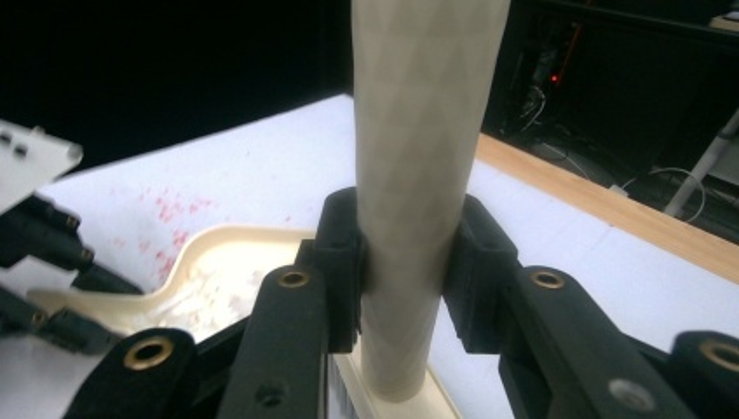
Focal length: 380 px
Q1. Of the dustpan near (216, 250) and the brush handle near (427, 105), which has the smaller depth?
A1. The brush handle

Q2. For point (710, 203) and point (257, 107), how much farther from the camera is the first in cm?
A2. 34.8 cm

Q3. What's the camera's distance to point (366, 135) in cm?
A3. 7.1 cm

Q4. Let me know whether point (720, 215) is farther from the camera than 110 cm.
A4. Yes

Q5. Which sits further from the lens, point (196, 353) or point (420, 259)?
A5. Point (420, 259)

